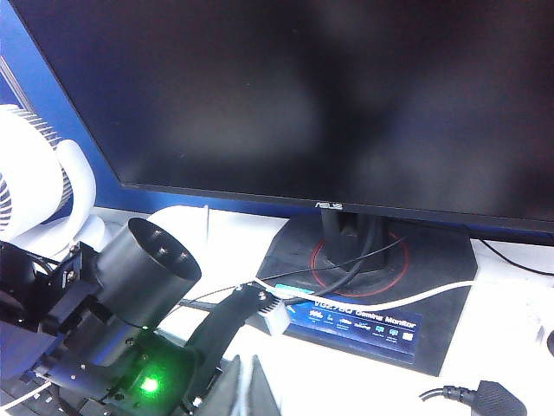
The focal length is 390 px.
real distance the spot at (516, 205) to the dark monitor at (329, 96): 6.7 inches
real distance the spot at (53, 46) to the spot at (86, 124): 3.8 inches
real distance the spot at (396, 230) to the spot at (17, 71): 27.6 inches
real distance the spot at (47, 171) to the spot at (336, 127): 19.3 inches
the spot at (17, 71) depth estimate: 27.5 inches
